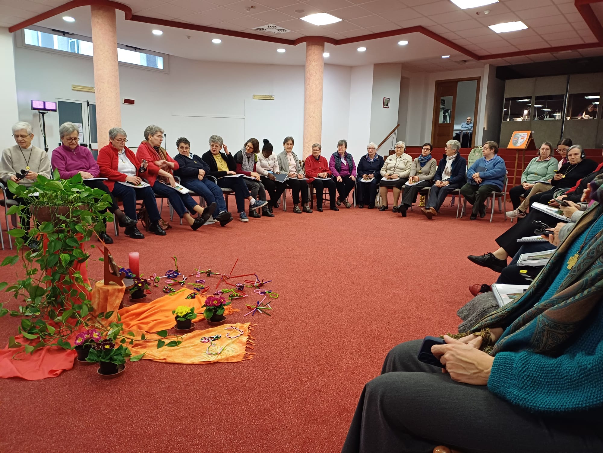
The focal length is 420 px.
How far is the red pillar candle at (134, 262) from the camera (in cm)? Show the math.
Edge pixels: (135, 251), (136, 276)
Actual size ≈ 16.7 cm
Size in the image = √((136 - 135)² + (276 - 251)²) = 25 px
Depth = focal length × actual size / size in the image = 420 × 16.7 / 25 = 280.6 cm
